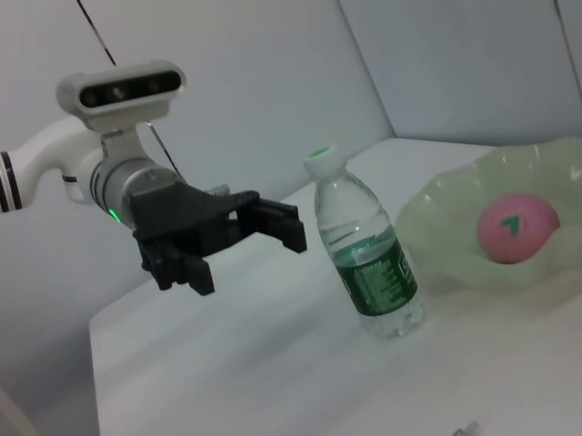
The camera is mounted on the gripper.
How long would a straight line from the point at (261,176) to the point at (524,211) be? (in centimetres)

53.5 centimetres

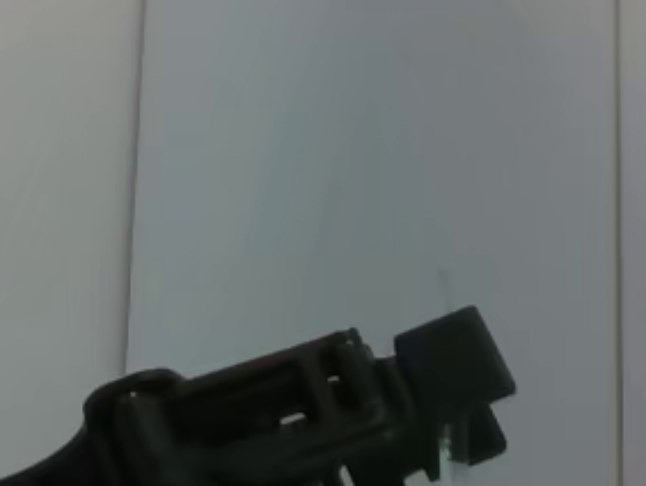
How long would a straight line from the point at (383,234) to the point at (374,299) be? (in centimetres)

3.6 centimetres

